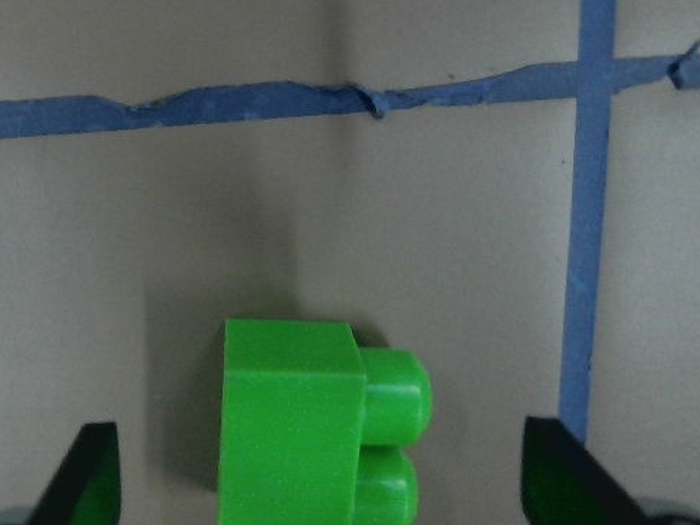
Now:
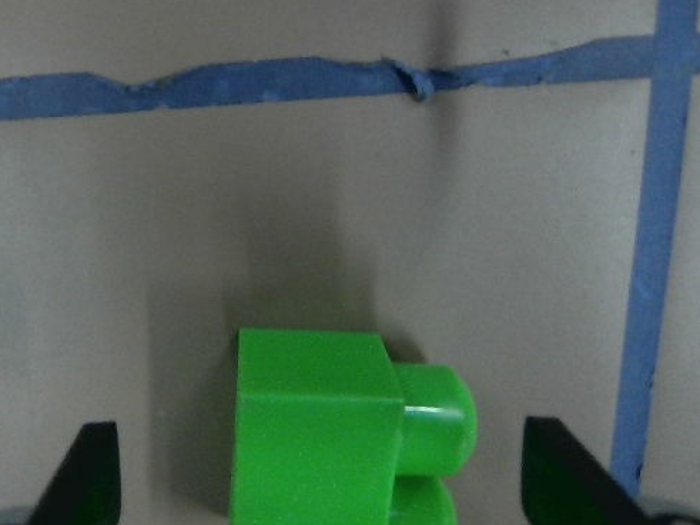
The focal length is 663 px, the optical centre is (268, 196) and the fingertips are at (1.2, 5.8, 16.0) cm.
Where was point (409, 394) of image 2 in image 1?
[373, 374]
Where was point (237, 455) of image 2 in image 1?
[224, 431]
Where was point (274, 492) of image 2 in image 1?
[257, 464]
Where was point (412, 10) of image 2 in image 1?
[371, 41]
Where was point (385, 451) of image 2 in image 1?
[352, 424]
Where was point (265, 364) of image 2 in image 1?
[248, 348]
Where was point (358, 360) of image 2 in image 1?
[328, 344]
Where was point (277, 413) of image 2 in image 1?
[258, 390]
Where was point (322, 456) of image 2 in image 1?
[298, 430]
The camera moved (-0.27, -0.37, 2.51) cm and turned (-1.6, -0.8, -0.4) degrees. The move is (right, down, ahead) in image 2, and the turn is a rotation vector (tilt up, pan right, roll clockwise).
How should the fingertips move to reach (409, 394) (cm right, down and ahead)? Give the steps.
In image 1: (373, 374)
Lens distortion: small
Corrected for the turn = (373, 374) rotated by (1.6, 0.8, 0.4) degrees = (381, 355)
Disparity in y = 355 - 394 = -39 px
Pixels from centre = 355 - 196 = 159 px
Depth = (focal length * move down - pixels from centre * move ahead) / disparity = (663 * (-0.37) - 159 * 2.51) / (-39) = (-245.31 - 399.09) / (-39) = -644.4 / (-39) = 16.5 cm
Right of the camera = (x - centre x) * depth / focal length = (409 - 268) * 16.5 / 663 = 3.5 cm
Down from the camera = (y - centre y) * depth / focal length = (394 - 196) * 16.5 / 663 = 4.9 cm
From the fingertips = (right, down, depth) - fingertips = (3.5, 4.9, 16.5) - (1.2, 5.8, 16.0) = (2.3, -0.9, 0.5) cm
Between the fingers? maybe
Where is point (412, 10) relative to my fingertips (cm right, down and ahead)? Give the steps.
In image 1: (371, 41)
Lens distortion: small
Corrected for the turn = (371, 41) rotated by (1.6, 0.8, 0.4) degrees = (382, 22)
Disparity in x = 382 - 412 = -30 px
Pixels from centre = 382 - 268 = 114 px
Depth = (focal length * move right - pixels from centre * move ahead) / disparity = (663 * (-0.27) - 114 * 2.51) / (-30) = (-179.01 - 286.14) / (-30) = -465.15 / (-30) = 15.5 cm
Right of the camera = (x - centre x) * depth / focal length = (412 - 268) * 15.5 / 663 = 3.4 cm
Down from the camera = (y - centre y) * depth / focal length = (10 - 196) * 15.5 / 663 = -4.3 cm
From the fingertips = (right, down, depth) - fingertips = (3.4, -4.3, 15.5) - (1.2, 5.8, 16.0) = (2.2, -10.1, -0.5) cm
Between the fingers? no
